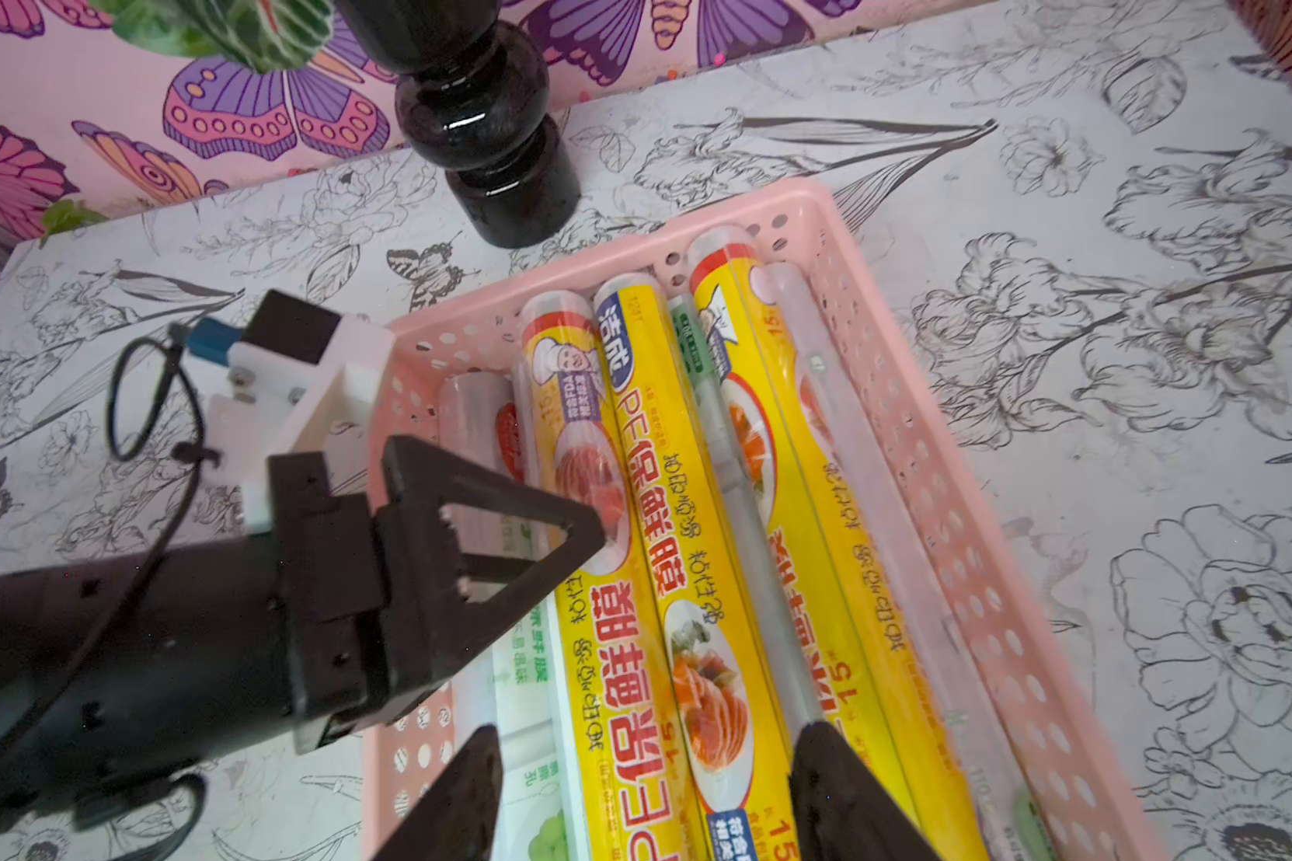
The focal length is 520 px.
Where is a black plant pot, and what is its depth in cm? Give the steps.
Position in the image: (501, 145)
Edge pixels: (405, 138), (545, 63)
Size in the image = √((545 − 405)² + (138 − 63)²) = 159 px
Physical size ≈ 10.1 cm
Distance = focal length × physical size / size in the image = 520 × 10.1 / 159 = 33.0 cm
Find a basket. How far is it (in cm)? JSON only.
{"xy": [959, 501], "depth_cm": 20.0}
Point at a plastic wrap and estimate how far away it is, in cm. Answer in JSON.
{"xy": [669, 580], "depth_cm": 21.3}
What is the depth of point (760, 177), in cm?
38.6
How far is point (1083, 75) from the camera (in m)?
0.356
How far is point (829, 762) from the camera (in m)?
0.086
